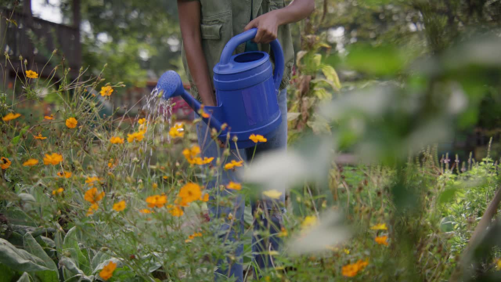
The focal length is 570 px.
In camera coordinates, the blue watering can has a depth of 6.6 feet.
The 3D distance between the blue watering can at <238, 92> and the watering can spout at <178, 89> comes to 0.7 feet.
The distance between the lens and the watering can handle is 6.8 feet.
